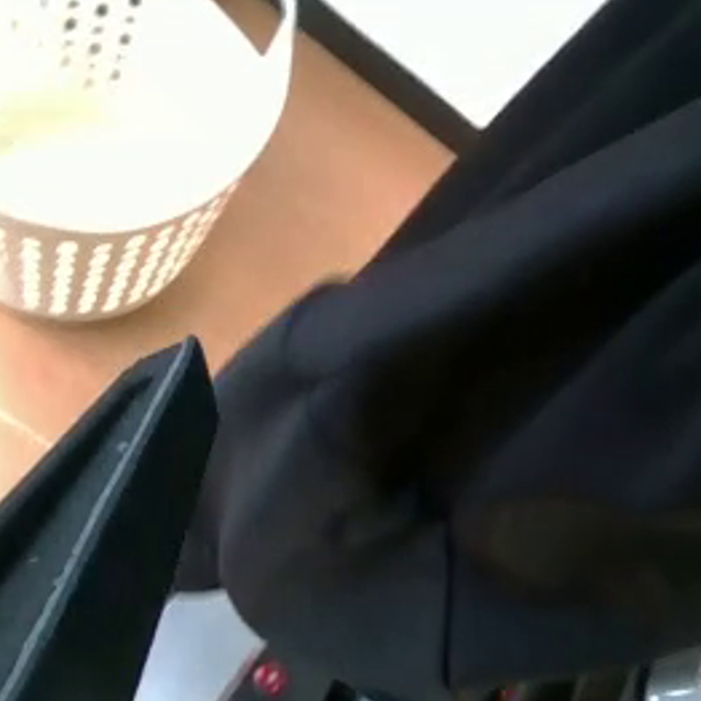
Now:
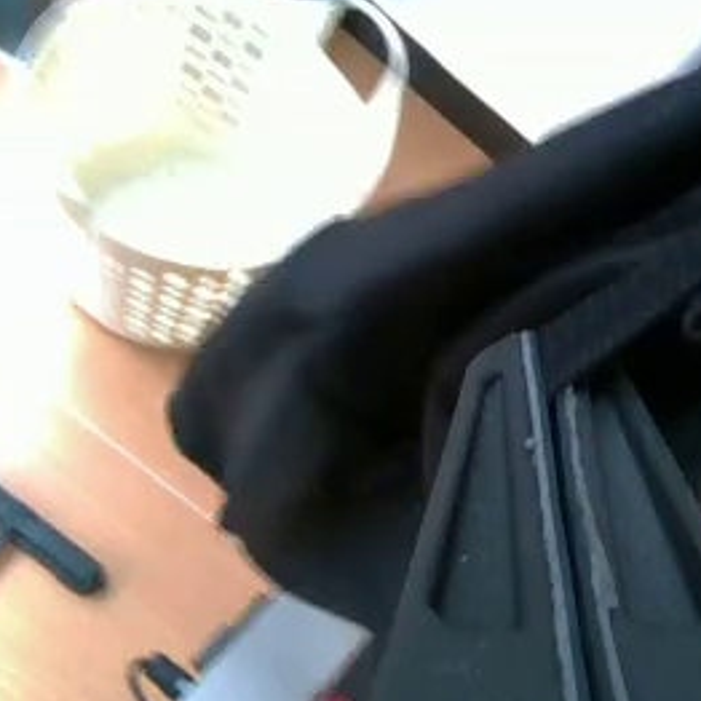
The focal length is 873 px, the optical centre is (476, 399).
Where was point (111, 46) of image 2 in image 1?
out of view
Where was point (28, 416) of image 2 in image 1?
out of view
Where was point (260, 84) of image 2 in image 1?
[143, 34]
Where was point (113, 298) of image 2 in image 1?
[5, 272]
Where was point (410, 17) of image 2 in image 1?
out of view
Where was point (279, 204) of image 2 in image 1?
[176, 163]
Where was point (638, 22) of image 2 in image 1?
out of view
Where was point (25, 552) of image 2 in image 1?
out of view
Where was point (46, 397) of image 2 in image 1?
out of view
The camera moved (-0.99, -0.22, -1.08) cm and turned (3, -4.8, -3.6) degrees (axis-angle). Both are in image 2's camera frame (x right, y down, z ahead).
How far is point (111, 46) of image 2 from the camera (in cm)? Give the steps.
Match in image 1: out of view, so can't triangulate
Depth ≈ 108.0 cm
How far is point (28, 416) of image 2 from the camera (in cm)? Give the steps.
Match in image 1: out of view, so can't triangulate
Depth ≈ 110.0 cm
